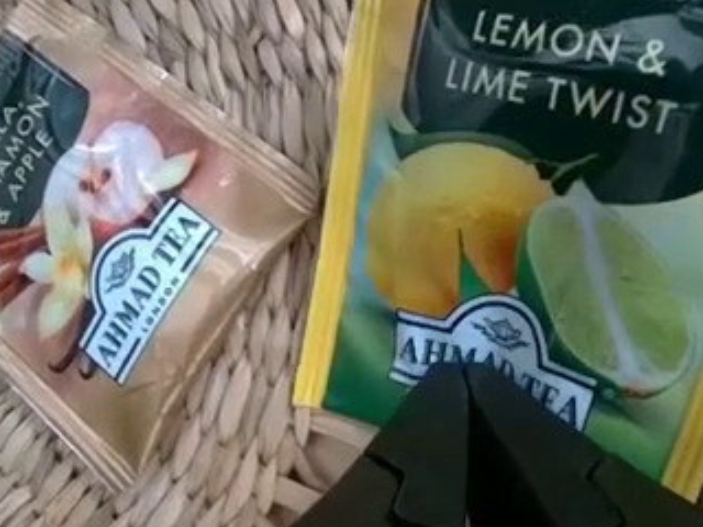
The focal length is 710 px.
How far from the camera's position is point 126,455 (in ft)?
0.396

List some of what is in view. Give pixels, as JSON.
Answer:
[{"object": "cinnamon sachet", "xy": [95, 258]}]

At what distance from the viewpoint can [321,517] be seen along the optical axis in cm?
6.2

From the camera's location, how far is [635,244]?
0.089 metres

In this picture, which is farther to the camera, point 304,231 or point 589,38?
point 304,231

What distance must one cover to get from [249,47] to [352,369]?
0.183 feet

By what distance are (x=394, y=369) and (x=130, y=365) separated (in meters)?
0.046

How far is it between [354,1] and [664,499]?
3.39 inches

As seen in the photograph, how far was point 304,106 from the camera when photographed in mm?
114

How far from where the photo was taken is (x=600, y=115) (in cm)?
9.0

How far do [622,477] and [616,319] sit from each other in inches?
1.09

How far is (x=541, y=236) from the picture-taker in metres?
0.093

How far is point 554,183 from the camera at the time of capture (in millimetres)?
92

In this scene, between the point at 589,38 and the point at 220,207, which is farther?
the point at 220,207

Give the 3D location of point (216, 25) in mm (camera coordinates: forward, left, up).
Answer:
(123, 22, 40)

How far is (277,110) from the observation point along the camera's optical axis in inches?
4.58

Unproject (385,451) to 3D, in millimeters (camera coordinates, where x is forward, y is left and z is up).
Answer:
(75, -4, -20)
